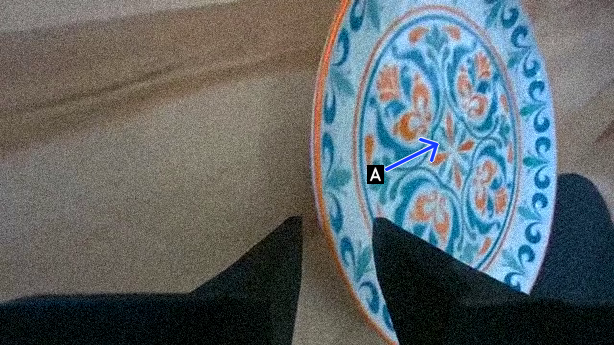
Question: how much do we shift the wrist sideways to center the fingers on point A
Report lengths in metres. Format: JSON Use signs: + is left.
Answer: {"left_m": -0.053}

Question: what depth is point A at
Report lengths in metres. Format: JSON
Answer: {"estimate_m": 0.154}

